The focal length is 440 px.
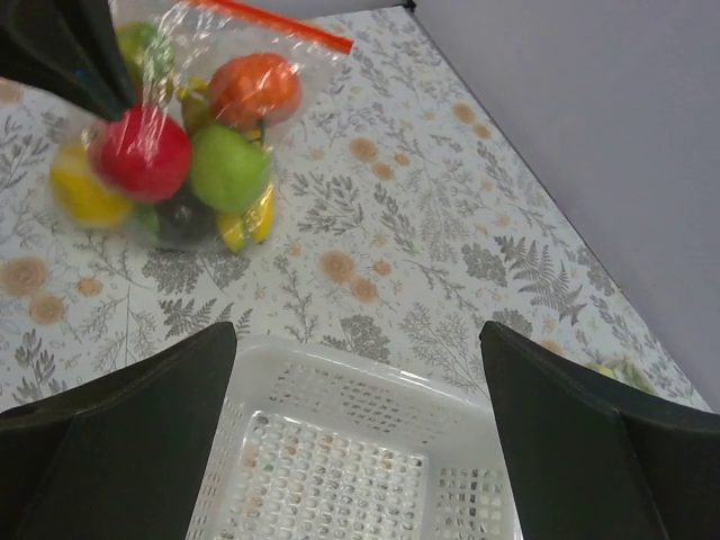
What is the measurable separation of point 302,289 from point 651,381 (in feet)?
1.564

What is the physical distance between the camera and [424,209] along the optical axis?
582 mm

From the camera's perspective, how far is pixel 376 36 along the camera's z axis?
2.301 feet

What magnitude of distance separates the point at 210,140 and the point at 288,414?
0.868ft

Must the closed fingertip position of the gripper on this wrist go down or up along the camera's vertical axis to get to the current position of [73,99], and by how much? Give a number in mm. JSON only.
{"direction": "up", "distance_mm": 97}

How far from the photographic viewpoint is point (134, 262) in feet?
1.446

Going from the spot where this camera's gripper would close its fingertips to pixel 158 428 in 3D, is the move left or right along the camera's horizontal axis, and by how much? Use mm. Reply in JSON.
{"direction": "left", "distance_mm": 42}

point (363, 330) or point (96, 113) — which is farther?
point (363, 330)

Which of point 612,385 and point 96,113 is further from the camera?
point 96,113

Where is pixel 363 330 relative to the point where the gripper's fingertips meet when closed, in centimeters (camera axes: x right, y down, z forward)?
(0.5, 4.1, 33.6)

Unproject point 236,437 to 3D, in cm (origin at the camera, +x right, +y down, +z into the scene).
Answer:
(-11.3, 14.8, 40.2)

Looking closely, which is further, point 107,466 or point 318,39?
point 318,39

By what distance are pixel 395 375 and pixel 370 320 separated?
0.136 m

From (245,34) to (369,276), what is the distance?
275 mm

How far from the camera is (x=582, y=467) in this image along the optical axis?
8.1 cm

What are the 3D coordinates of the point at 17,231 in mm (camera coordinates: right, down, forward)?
(-329, -42, 419)

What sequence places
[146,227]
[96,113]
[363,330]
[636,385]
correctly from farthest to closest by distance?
[636,385], [363,330], [146,227], [96,113]

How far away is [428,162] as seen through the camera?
62.0cm

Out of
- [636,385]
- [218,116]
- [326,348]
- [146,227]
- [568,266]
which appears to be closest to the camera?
[326,348]

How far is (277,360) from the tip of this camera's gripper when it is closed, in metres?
0.215

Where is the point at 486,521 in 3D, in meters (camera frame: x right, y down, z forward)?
(0.113, 0.220, 0.391)

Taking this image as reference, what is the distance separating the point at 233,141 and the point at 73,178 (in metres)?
0.139

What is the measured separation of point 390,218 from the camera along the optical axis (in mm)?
560

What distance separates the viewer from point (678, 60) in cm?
49.1

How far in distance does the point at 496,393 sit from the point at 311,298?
36.4 cm

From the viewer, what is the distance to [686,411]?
0.244ft

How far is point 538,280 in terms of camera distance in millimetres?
592
